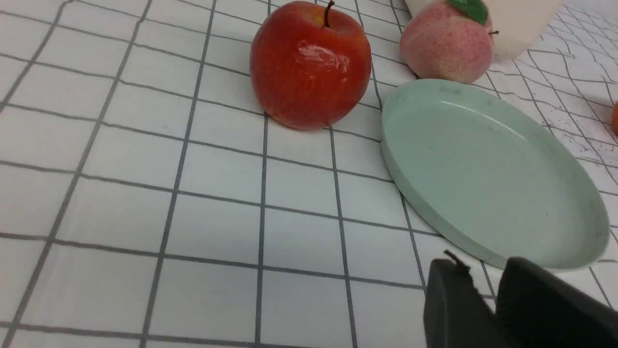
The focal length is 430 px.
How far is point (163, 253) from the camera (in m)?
0.204
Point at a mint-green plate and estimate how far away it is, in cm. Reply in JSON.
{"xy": [483, 159], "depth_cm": 34.8}
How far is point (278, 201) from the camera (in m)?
0.252
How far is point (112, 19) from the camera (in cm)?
30.6
